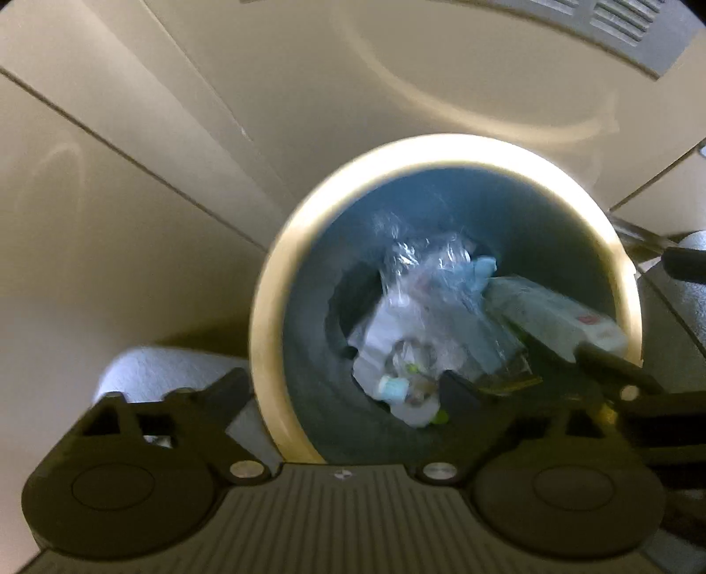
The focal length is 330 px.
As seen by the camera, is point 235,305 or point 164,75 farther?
point 235,305

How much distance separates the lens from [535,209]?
9.28 inches

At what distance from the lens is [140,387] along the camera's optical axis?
0.577 ft

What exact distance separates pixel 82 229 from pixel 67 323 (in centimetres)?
6.9

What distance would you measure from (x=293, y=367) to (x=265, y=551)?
0.203 meters

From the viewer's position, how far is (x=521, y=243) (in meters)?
0.300

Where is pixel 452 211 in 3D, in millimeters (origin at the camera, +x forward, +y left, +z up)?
(300, -101, 82)

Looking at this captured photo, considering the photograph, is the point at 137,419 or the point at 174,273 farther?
the point at 174,273

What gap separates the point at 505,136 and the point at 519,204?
6.2 centimetres

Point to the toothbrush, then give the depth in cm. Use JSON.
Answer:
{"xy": [393, 387], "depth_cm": 42.1}

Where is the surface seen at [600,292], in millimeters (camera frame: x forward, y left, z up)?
(205, -201, 3)

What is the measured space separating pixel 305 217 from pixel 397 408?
29.9 cm

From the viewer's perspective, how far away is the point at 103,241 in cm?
19.7

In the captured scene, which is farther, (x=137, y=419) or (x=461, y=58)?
(x=461, y=58)

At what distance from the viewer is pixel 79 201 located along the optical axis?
164 millimetres

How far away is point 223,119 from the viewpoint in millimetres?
260

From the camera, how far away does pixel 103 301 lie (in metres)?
0.206

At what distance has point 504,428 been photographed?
0.240 feet
